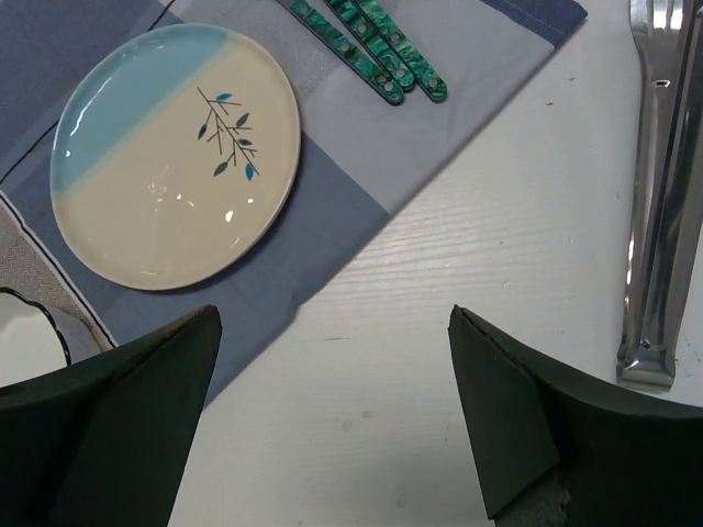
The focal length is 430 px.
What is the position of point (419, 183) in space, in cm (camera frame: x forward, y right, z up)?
(28.7, 4.5, 5.7)

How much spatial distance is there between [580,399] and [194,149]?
314mm

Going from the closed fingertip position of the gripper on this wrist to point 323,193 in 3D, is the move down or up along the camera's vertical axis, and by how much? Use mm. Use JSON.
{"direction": "up", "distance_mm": 69}

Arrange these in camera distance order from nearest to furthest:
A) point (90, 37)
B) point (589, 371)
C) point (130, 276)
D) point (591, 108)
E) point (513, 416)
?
point (513, 416)
point (589, 371)
point (591, 108)
point (130, 276)
point (90, 37)

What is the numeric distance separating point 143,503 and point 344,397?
0.619 feet

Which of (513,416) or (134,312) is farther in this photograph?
(134,312)

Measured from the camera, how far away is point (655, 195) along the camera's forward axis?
0.838 ft

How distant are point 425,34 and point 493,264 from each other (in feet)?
0.557

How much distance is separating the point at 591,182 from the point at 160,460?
27.4cm

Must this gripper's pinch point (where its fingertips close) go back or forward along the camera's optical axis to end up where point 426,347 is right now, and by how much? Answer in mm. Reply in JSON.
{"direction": "forward", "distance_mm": 124}

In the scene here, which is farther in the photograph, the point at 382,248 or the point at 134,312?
the point at 134,312

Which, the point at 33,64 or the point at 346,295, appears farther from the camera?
the point at 33,64

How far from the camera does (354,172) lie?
11.67 inches

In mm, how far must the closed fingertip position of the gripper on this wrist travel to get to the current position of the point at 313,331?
143

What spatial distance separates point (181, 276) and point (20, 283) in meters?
0.148

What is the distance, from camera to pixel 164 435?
10.8cm

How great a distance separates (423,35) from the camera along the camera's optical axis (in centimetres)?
30.2

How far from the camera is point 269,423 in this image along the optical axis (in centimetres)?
28.6

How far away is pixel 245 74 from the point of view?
1.055ft

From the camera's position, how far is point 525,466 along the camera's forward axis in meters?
0.087

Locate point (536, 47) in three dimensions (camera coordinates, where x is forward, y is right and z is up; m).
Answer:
(0.285, 0.123, 0.149)

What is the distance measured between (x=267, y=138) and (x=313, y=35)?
8.9 centimetres

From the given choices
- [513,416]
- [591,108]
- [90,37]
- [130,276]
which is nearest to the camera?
[513,416]

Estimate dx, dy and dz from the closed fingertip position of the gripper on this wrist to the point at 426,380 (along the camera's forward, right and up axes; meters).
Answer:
(0.121, 0.053, -0.053)

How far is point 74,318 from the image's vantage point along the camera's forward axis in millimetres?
315

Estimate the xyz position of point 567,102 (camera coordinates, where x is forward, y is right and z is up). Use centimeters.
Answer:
(27.7, 14.0, 10.9)

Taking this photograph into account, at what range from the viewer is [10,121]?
0.368 meters
